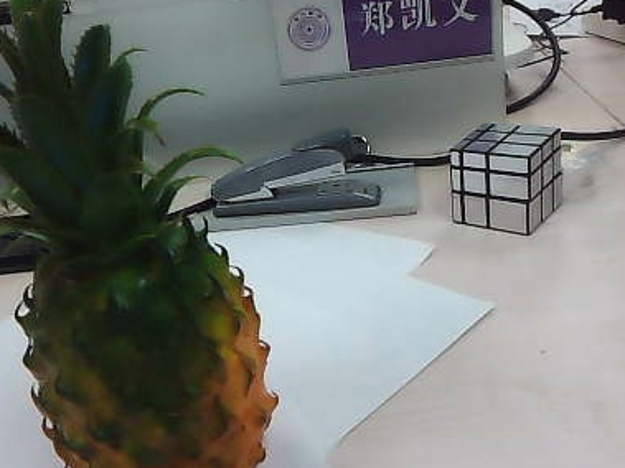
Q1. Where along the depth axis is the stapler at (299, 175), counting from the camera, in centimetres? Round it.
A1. 59 centimetres

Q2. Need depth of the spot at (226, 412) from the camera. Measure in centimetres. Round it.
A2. 30 centimetres

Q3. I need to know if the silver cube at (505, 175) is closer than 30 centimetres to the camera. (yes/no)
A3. no

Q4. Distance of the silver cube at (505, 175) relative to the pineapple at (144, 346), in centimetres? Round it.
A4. 31 centimetres

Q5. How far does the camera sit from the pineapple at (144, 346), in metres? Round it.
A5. 0.27 metres

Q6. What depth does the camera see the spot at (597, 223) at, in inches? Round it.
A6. 20 inches

